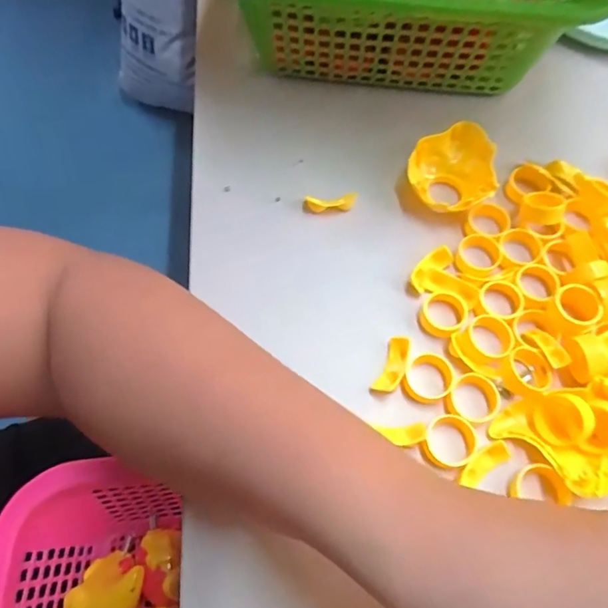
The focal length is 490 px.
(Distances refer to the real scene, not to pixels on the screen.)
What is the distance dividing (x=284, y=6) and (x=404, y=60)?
0.292 ft

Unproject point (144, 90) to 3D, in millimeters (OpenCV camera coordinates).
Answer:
(-422, -563, 1286)

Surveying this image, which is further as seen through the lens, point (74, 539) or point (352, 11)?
point (74, 539)

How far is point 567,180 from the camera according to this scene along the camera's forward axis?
1.068ft

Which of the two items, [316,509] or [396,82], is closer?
[316,509]

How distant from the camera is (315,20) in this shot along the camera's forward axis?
0.307m

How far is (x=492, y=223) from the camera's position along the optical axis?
12.42 inches

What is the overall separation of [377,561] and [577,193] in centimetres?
27.9

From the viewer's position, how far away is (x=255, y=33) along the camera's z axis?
0.331 meters

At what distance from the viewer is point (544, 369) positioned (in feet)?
0.861

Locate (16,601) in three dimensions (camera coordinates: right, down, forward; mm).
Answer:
(-171, 177, 289)

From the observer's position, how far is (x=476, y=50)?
318 mm

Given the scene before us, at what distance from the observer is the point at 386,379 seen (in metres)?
0.261

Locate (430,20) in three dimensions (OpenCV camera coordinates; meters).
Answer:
(0.077, -0.172, 0.297)

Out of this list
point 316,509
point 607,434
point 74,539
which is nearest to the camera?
point 316,509

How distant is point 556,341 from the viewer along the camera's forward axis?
0.875ft

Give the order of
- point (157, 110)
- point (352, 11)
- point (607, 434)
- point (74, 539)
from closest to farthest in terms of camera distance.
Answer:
point (607, 434) → point (352, 11) → point (74, 539) → point (157, 110)

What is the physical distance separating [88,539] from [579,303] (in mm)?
364

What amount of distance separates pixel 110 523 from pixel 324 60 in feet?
1.215

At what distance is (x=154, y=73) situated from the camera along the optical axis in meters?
1.194

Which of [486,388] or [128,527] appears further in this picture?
[128,527]

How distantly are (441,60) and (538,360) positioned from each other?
20.8 cm

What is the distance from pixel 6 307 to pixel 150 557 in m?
0.202
